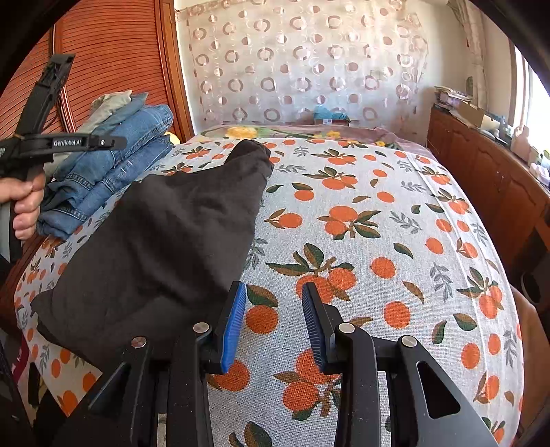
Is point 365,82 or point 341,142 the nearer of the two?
point 341,142

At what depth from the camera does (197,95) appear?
1.762m

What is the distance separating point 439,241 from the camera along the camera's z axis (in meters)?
0.160

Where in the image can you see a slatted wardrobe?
(113,69)

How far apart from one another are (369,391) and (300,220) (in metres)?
0.164

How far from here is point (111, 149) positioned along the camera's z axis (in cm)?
18.6

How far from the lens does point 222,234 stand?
160 millimetres

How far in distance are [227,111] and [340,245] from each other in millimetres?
2187

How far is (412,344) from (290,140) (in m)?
0.352

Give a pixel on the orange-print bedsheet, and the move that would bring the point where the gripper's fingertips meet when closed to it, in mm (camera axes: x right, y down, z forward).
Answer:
(378,241), offset (92, -31, 40)

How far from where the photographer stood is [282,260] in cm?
16.5

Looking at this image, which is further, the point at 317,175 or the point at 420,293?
the point at 317,175

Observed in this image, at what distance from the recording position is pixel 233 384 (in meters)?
0.100

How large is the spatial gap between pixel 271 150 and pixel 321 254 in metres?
0.223

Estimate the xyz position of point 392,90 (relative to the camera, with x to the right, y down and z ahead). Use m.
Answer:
(1.090, -1.313, 1.358)

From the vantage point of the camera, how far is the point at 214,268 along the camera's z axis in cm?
13.8

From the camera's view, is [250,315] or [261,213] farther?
[261,213]

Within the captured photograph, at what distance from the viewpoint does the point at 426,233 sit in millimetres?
169

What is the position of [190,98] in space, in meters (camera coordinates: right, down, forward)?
(-0.882, -1.461, 1.789)
